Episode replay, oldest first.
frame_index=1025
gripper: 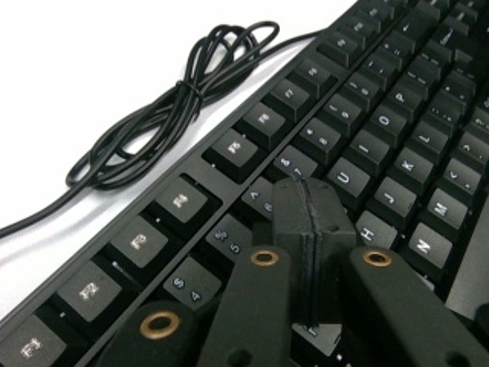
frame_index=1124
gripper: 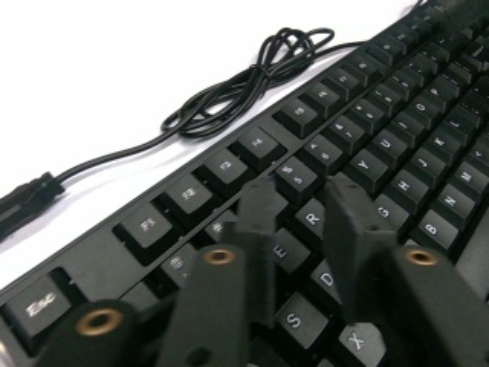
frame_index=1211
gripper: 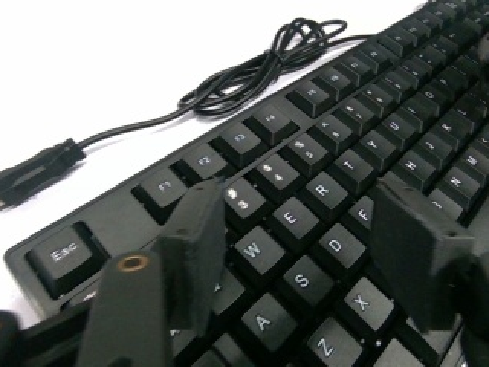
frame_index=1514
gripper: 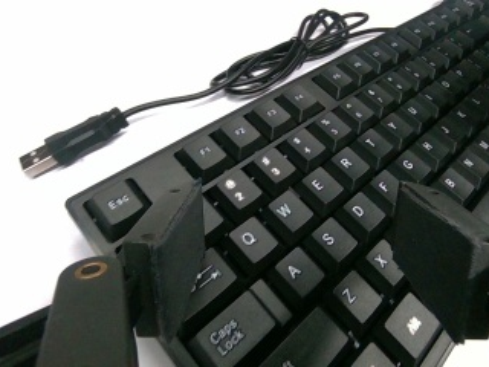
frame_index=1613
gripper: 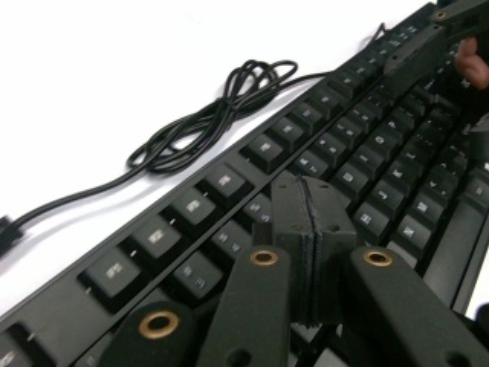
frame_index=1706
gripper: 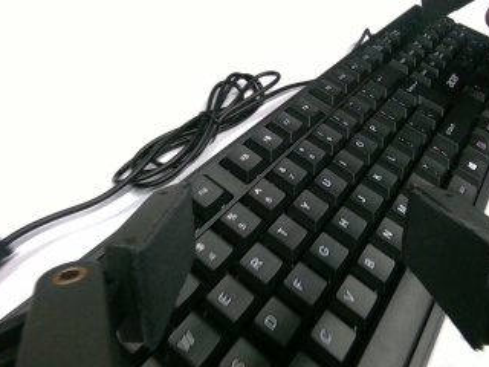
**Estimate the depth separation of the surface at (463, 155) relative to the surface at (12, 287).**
4.6 cm

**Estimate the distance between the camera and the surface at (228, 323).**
12.2 cm

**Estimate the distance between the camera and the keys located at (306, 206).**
15.5 cm

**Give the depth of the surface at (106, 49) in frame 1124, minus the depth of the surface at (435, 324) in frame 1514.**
9.8 cm

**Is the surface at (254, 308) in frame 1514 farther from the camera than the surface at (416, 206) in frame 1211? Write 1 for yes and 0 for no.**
1

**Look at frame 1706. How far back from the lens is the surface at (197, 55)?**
26.3 cm

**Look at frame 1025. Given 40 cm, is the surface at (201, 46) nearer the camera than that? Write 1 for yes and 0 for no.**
1

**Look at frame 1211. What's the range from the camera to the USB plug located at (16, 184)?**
13.5 cm

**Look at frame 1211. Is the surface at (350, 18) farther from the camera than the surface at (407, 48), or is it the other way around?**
the surface at (350, 18)

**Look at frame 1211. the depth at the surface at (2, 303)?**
12.0 cm

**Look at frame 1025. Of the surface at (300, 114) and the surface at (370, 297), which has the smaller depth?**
the surface at (370, 297)

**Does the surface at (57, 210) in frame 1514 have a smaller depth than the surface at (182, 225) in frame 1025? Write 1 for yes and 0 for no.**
0

